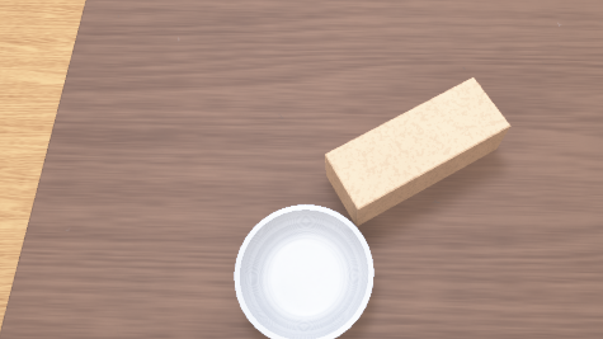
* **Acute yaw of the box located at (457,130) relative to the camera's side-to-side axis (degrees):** 28
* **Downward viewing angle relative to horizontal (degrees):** 69
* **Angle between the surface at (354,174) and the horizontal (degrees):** 0
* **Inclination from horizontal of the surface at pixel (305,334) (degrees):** 52
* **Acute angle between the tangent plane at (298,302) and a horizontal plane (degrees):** 0
